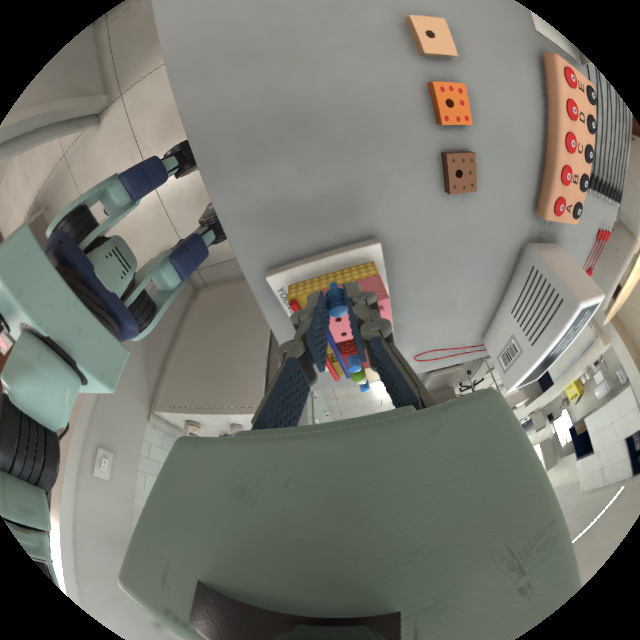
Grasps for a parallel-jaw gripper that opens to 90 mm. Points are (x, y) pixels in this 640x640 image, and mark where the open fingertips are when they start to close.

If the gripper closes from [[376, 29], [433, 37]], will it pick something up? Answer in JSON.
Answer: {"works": false, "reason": "finger_hits_object"}

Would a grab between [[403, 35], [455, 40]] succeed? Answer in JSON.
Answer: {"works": true}

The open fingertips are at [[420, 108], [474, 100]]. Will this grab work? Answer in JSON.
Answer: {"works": true}

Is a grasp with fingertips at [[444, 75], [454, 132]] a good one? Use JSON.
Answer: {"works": true}

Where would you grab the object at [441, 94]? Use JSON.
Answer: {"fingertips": [[424, 103], [470, 104]]}

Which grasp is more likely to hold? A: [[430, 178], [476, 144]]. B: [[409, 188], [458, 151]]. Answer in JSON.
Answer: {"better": "A", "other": "finger_hits_object"}

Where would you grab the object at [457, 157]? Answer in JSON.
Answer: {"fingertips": [[436, 173], [477, 169]]}

